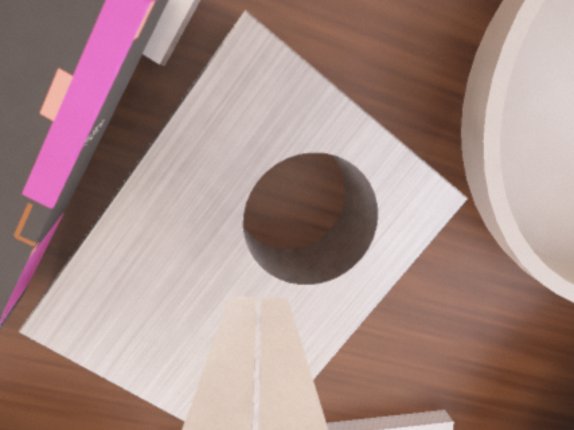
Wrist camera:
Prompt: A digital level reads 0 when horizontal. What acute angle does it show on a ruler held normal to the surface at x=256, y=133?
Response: about 90°

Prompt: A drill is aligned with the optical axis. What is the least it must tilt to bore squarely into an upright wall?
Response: about 71°

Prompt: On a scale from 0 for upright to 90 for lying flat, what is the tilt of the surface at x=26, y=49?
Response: about 75°

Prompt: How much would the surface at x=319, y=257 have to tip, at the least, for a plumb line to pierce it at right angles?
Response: about 90°

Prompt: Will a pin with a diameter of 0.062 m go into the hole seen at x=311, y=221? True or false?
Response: false

